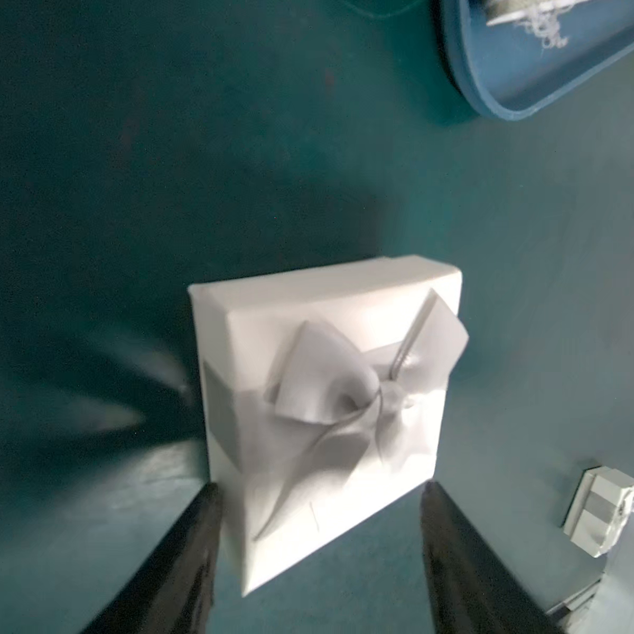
Tell me how far the end effector's fingertips are from the white jewelry box at (313, 352). A rough figure will do. Don't use digits. -> Four centimetres
